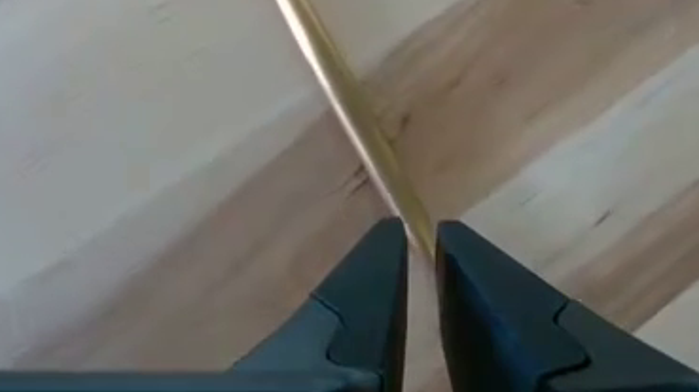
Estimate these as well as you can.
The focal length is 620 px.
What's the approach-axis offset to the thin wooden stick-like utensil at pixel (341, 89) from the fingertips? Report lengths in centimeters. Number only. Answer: 5.1
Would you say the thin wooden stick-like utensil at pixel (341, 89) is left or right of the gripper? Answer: left
